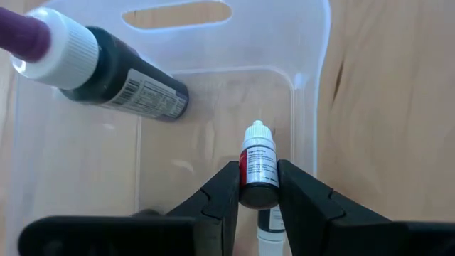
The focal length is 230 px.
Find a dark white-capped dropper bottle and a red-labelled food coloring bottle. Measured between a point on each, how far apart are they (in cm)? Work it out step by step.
Dark white-capped dropper bottle: pixel (72, 56), depth: about 8.2 cm
Red-labelled food coloring bottle: pixel (259, 184), depth: about 9.3 cm
Gap in the image plane: about 8.5 cm
Depth gap = 9.3 - 8.2 = 1.1 cm
Straight-line distance = sqrt(gap in the image plane^2 + depth gap^2) = sqrt(8.5^2 + 1.1^2) = 8.6 cm
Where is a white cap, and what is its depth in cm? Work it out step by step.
Pixel: (64, 70)
Edges: (45, 83), (69, 18)
Apparent size = sqrt((69 - 45)^2 + (83 - 18)^2) = 69 px
Real size: about 2.5 cm
Distance = focal length * real size / apparent size = 230 * 2.5 / 69 = 8.3 cm
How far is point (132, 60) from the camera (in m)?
0.11
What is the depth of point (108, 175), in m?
0.19
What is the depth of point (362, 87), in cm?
15.1
